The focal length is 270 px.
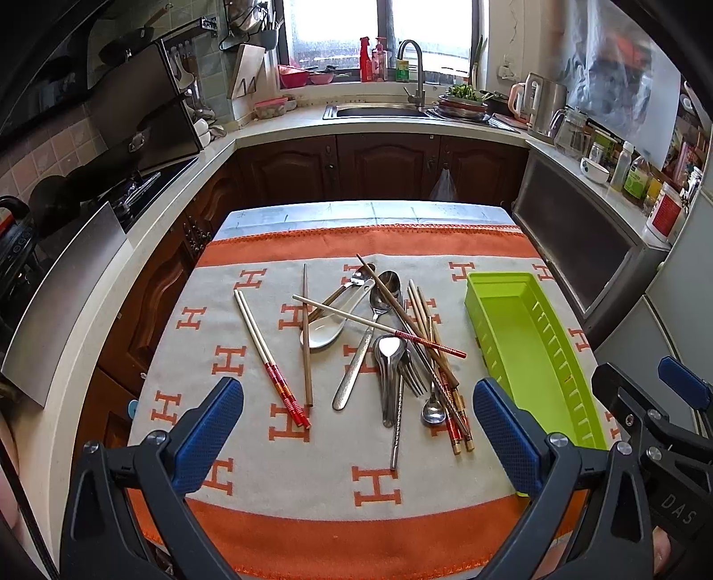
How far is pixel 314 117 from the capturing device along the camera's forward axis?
2.839ft

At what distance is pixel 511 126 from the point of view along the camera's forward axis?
899mm

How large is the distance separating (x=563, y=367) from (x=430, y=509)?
0.242 metres

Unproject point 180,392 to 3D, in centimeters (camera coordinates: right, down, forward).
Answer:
(-22.8, 11.8, 29.3)

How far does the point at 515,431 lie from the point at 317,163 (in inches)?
38.15

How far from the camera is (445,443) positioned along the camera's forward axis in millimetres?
253

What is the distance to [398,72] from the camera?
101.6 centimetres

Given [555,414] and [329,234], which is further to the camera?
[329,234]

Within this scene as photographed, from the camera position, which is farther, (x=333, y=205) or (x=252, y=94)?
(x=252, y=94)

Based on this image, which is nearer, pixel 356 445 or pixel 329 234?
pixel 356 445

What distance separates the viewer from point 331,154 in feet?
2.764

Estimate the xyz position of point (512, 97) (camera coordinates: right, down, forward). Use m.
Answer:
(0.720, -0.941, 0.834)

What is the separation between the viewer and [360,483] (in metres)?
0.230

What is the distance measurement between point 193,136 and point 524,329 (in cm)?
99.9

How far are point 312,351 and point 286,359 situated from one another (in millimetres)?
34

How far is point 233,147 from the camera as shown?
0.748 metres

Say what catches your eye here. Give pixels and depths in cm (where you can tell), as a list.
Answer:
- sink (379, 112)
- stove (128, 202)
- empty lime-green tray (535, 353): 31.5 cm
- white ceramic spoon (323, 333): 35.4 cm

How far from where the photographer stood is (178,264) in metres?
0.526
